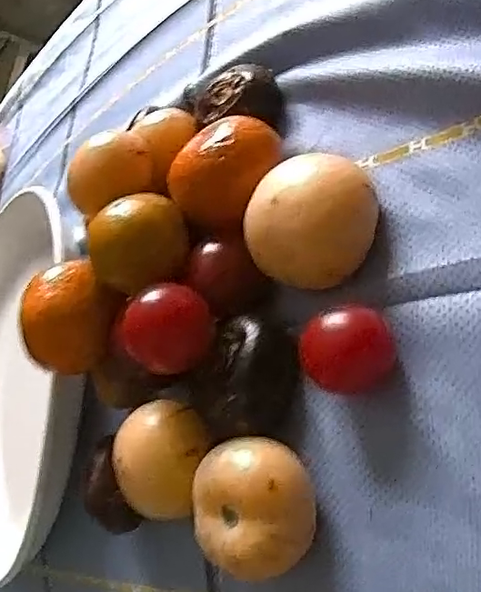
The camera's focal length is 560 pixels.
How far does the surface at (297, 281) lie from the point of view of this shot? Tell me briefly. Approximately 17.9 centimetres.
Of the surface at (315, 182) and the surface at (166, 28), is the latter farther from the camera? yes
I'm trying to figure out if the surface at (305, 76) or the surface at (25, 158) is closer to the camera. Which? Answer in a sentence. The surface at (305, 76) sits closer.
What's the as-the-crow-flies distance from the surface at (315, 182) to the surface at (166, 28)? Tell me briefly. Looks like 24.3 centimetres.
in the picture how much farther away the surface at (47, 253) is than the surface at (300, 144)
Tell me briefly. Roughly 15.1 centimetres farther from the camera.
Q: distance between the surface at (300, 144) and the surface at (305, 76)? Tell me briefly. About 3.4 centimetres.
